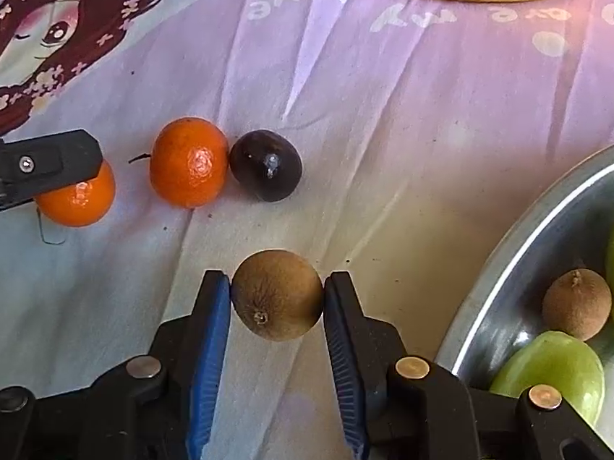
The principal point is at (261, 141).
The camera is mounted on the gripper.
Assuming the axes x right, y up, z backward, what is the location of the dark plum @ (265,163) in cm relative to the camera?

(-0.2, 0.1, -16.7)

